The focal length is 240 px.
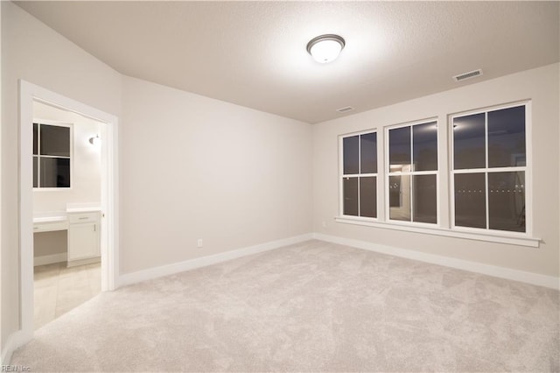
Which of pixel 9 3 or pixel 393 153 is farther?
pixel 393 153

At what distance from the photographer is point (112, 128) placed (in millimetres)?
2953

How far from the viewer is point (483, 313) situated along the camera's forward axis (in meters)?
2.36

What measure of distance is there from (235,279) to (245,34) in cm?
292

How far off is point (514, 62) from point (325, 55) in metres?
2.43

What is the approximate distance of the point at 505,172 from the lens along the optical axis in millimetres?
3408

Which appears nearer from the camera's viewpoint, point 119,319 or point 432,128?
point 119,319

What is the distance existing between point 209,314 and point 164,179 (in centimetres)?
203

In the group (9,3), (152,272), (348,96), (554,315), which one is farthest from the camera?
(348,96)

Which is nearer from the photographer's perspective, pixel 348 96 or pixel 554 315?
pixel 554 315

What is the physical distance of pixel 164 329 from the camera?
7.00ft

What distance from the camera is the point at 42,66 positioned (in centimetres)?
213

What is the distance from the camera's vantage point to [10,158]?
1.87 m

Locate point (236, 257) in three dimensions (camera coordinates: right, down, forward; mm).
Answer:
(-775, 1276, 4281)

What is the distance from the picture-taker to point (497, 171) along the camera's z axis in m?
3.45

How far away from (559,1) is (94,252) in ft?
20.8

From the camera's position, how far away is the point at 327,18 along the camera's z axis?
2.07 m

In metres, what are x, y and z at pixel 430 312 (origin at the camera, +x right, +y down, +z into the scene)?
(1.51, 1.26, 2.40)

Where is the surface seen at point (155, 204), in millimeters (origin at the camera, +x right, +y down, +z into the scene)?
(-1785, 257, 3424)

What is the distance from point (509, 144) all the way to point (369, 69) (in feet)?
7.61

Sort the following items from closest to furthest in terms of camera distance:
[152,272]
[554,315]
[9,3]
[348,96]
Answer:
[9,3]
[554,315]
[152,272]
[348,96]

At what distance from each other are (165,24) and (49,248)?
4213 millimetres

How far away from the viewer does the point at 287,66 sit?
2.93 m
